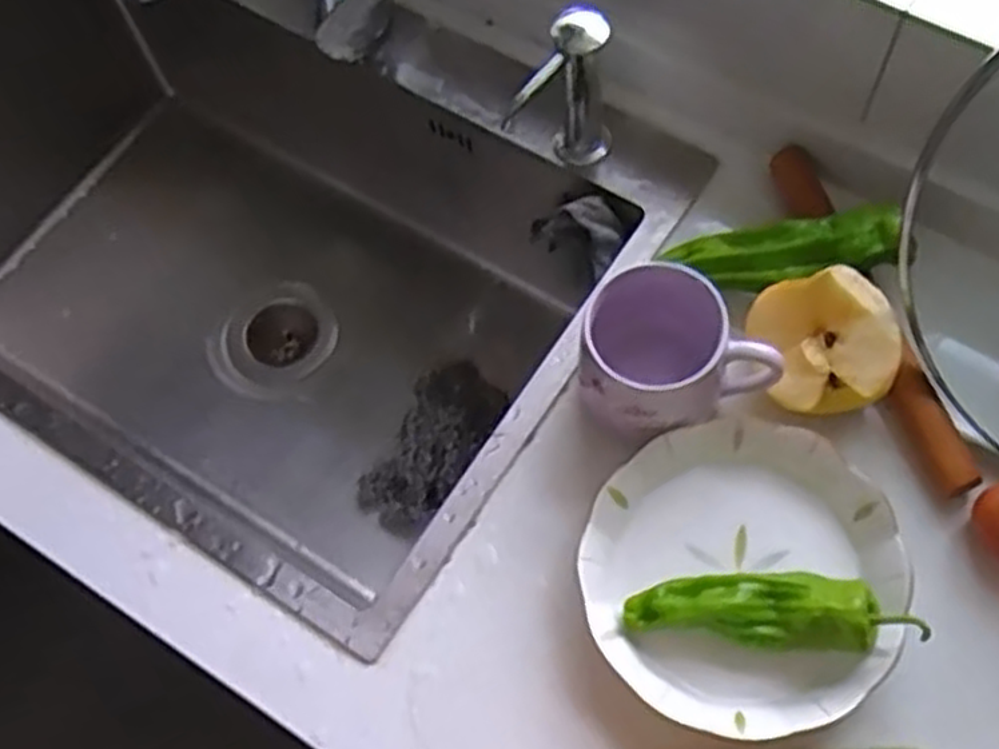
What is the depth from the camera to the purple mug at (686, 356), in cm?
59.3
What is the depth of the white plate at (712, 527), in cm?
56.4
